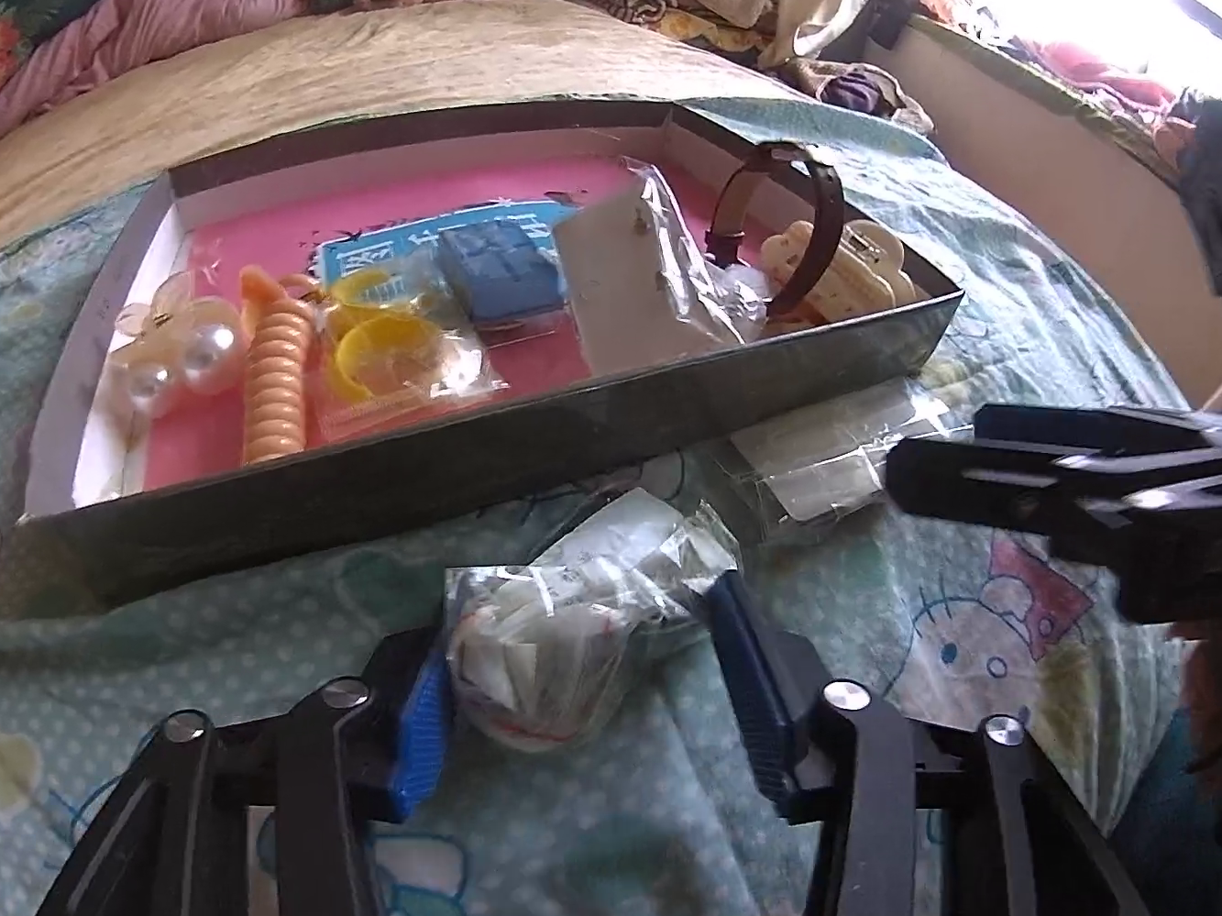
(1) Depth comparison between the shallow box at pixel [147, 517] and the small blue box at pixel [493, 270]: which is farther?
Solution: The small blue box
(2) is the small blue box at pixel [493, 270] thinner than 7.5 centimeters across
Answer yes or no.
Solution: Yes
